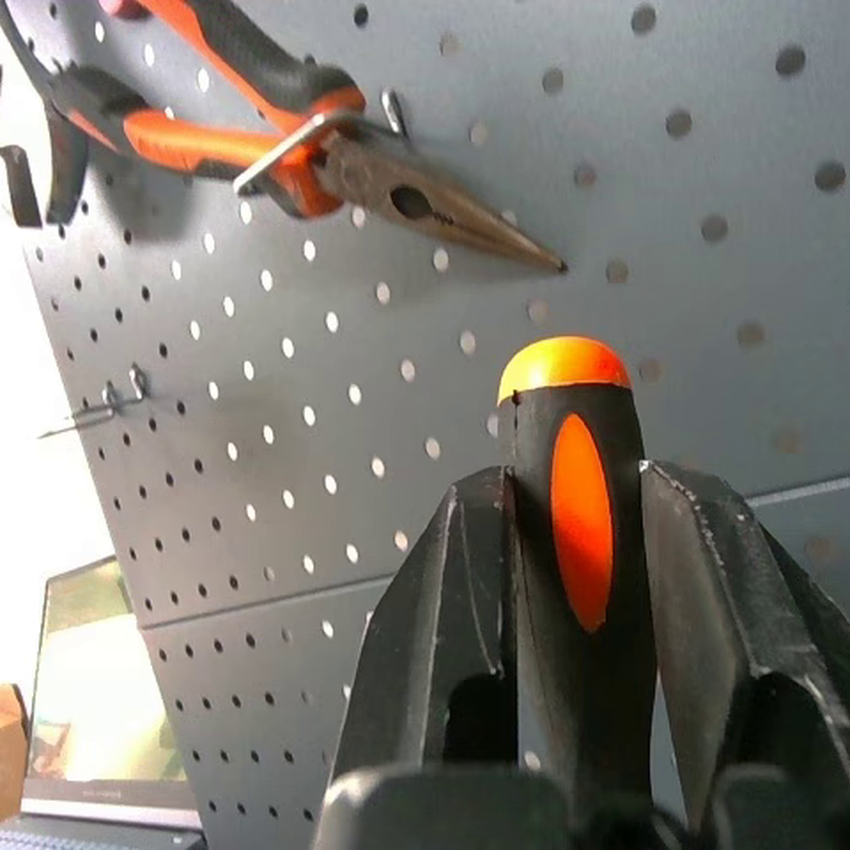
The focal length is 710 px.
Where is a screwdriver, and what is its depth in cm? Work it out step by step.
Position in the image: (571, 516)
Opposite edges: (563, 337), (598, 797)
Apparent size = √((598 - 563)² + (797 - 337)²) = 461 px
Real size ≈ 6.5 cm
Distance = focal length × real size / apparent size = 710 × 6.5 / 461 = 10.0 cm
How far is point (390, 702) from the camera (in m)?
0.062
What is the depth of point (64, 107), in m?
0.218
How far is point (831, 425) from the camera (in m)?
0.153
